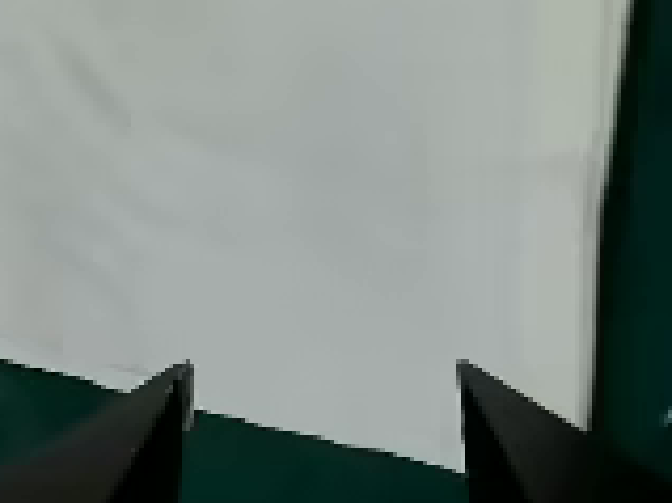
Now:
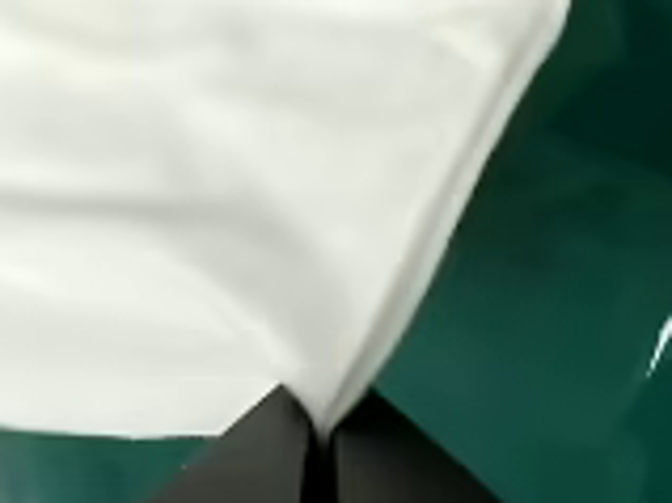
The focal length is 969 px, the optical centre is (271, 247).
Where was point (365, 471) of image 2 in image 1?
on the gripper
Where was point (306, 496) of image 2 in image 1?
on the gripper
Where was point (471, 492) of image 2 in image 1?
on the gripper
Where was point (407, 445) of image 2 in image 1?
on the gripper
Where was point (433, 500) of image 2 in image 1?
on the gripper
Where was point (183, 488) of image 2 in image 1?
on the gripper
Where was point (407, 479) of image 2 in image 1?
on the gripper
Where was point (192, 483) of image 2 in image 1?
on the gripper
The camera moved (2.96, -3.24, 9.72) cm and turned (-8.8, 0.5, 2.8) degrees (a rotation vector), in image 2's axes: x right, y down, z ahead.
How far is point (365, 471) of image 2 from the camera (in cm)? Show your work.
Same point in image 1: it moves with the camera, so can't triangulate
Depth by eye ≈ 12.8 cm
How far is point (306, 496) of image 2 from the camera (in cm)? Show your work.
Same point in image 1: it moves with the camera, so can't triangulate
Depth by eye ≈ 11.8 cm
